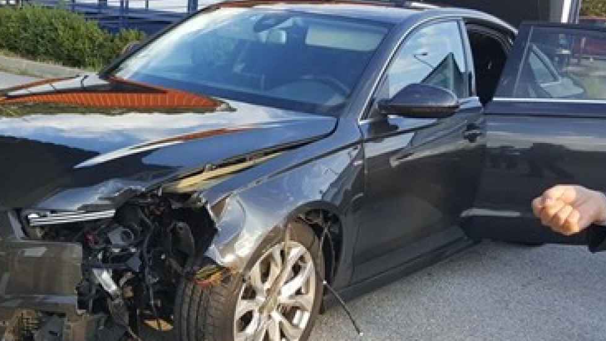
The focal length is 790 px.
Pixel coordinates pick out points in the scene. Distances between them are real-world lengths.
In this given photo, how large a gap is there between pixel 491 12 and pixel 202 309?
4948mm

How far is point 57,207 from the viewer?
8.97ft

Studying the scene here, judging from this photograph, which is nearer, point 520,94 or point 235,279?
point 235,279

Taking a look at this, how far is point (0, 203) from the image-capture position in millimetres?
2726

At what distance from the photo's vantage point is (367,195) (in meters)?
3.71

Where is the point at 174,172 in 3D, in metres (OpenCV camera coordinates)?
(-0.48, 0.01, 2.93)

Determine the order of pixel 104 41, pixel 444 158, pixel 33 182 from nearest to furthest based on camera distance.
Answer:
1. pixel 33 182
2. pixel 444 158
3. pixel 104 41

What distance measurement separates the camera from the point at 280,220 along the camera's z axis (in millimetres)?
3103

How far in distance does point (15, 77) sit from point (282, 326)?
384 inches

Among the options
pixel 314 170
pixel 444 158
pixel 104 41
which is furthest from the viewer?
pixel 104 41

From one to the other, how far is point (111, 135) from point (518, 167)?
252cm

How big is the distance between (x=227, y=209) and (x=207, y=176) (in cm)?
15

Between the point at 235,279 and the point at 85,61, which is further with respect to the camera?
the point at 85,61

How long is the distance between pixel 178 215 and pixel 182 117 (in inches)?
25.1

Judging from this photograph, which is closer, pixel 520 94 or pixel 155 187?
pixel 155 187

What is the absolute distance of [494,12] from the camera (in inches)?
278

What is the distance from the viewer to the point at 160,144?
3089mm

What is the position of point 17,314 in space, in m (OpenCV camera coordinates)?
(-1.03, 0.52, 2.77)

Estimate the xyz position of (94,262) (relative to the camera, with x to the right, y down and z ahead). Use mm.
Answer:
(-752, 331, 2807)

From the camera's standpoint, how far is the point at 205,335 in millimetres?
2955

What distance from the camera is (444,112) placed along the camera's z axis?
12.4 ft

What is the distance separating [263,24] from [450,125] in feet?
3.81

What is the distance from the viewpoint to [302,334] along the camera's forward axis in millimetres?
3432
